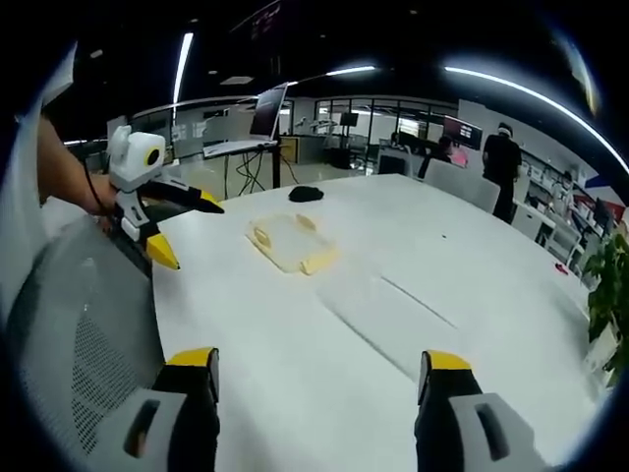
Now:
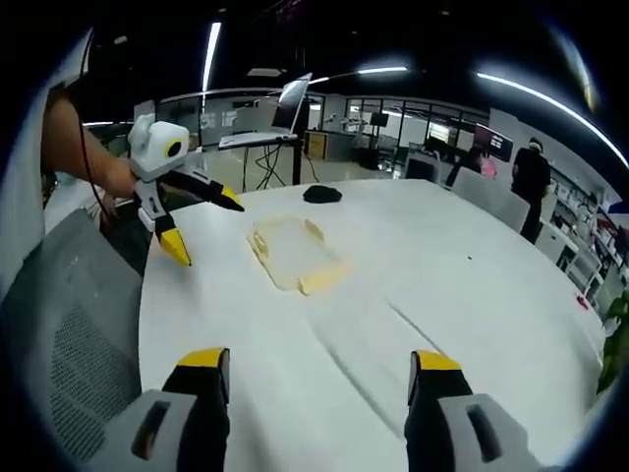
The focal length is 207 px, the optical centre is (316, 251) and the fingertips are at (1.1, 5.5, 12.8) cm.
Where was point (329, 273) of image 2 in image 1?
[325, 256]
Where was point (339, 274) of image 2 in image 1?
[334, 257]
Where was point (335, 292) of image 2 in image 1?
[334, 271]
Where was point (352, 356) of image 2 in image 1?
[360, 320]
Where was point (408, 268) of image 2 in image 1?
[394, 249]
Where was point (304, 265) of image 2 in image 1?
[302, 252]
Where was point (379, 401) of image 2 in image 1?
[391, 354]
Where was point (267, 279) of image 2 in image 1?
[271, 266]
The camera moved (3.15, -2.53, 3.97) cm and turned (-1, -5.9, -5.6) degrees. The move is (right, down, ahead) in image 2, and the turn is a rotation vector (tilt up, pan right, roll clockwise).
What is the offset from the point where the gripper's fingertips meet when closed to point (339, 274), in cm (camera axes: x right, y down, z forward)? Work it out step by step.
In image 1: (334, 257)
Lens distortion: small
With the camera's turn undone = (334, 257) rotated by (1, 5.9, 5.6) degrees = (355, 256)
Shift in y = 256 - 274 = -18 px
Pixels from centre = 256 - 251 = 5 px
Depth = (focal length × move down - pixels from centre × move ahead) / shift = (207 × (-2.53) - 5 × 3.97) / (-18) = (-523.71 - 19.85) / (-18) = -543.56 / (-18) = 30.2 cm
Right of the camera ≈ 3.4 cm
Down from the camera ≈ 3.5 cm
From the fingertips = (right, down, depth) - fingertips = (3.4, 3.5, 30.2) - (1.1, 5.5, 12.8) = (2.3, -2.0, 17.4) cm
Between the fingers? no
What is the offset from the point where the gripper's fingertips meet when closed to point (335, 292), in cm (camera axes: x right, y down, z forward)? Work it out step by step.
In image 1: (334, 271)
Lens distortion: small
With the camera's turn undone = (334, 271) rotated by (1, 5.9, 5.6) degrees = (354, 270)
Shift in y = 270 - 292 = -22 px
Pixels from centre = 270 - 251 = 19 px
Depth = (focal length × move down - pixels from centre × move ahead) / shift = (207 × (-2.53) - 19 × 3.97) / (-22) = (-523.71 - 75.43) / (-22) = -599.14 / (-22) = 27.2 cm
Right of the camera ≈ 2.6 cm
Down from the camera ≈ 5.5 cm
From the fingertips = (right, down, depth) - fingertips = (2.6, 5.5, 27.2) - (1.1, 5.5, 12.8) = (1.5, 0.0, 14.4) cm
Between the fingers? no
